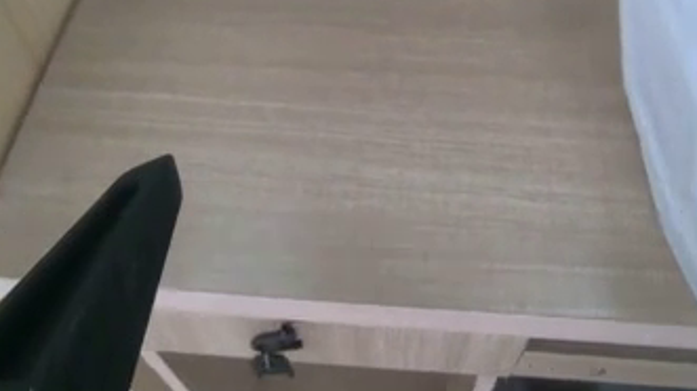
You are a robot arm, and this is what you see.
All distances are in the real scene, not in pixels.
Could you work out the distance between the spot at column 243, row 30 and the spot at column 352, row 165?
=> 135 mm
What is the distance between the camera and the spot at column 272, row 328?
=> 424 mm
What's the length of the vector from the spot at column 272, row 328 to the spot at column 217, row 85?
=> 158 mm
Depth reading at the spot at column 243, row 30?
=> 483 mm
The spot at column 217, row 85: more than 300 mm from the lens or not? Write 1 for yes and 0 for no.
=> 1
Is the spot at column 687, row 221 out past 200 mm from the camera? Write 1 for yes and 0 for no.
=> 1
